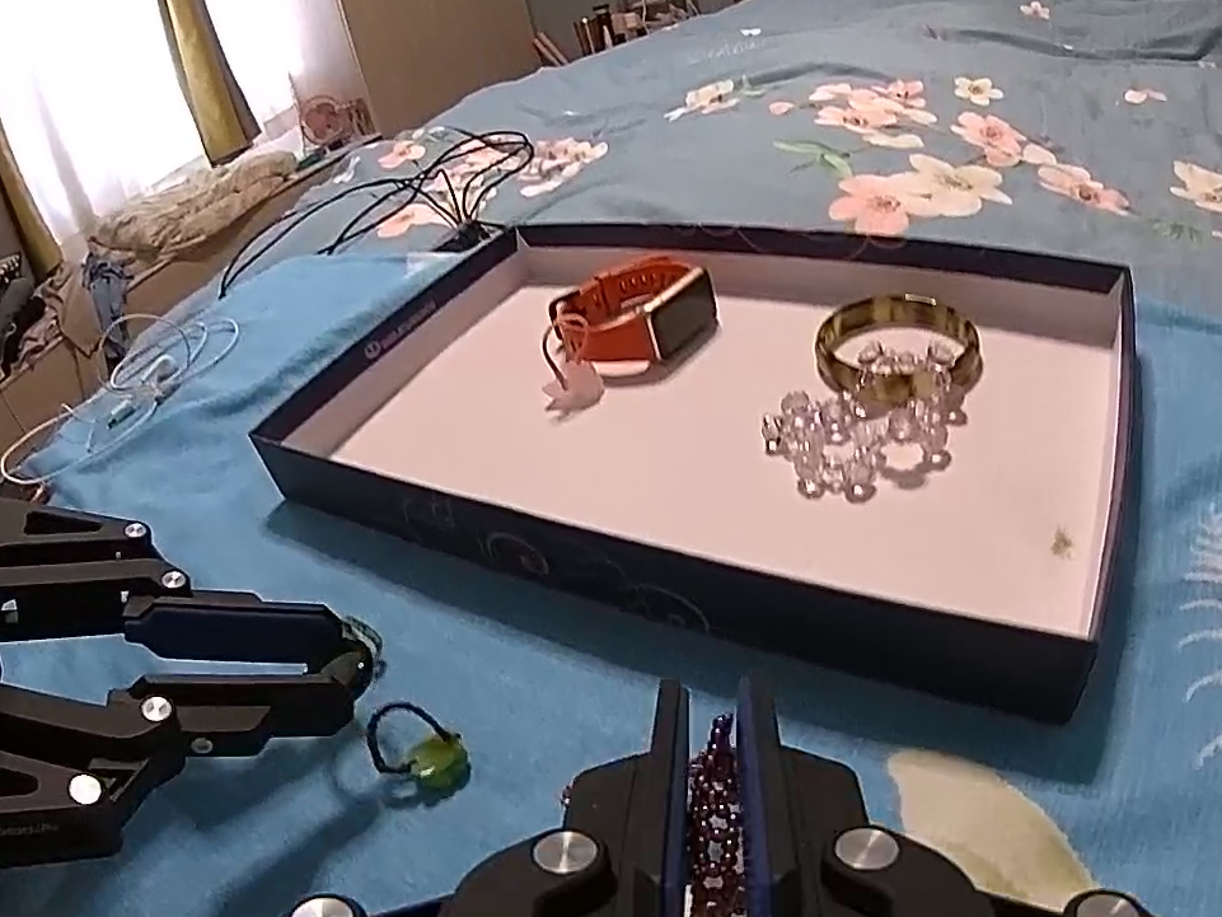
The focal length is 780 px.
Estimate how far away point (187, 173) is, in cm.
197.0
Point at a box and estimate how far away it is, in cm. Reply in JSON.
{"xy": [967, 585], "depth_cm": 20.2}
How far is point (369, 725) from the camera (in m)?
0.199
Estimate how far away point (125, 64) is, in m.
1.640
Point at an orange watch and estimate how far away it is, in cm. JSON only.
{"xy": [649, 309], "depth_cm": 29.2}
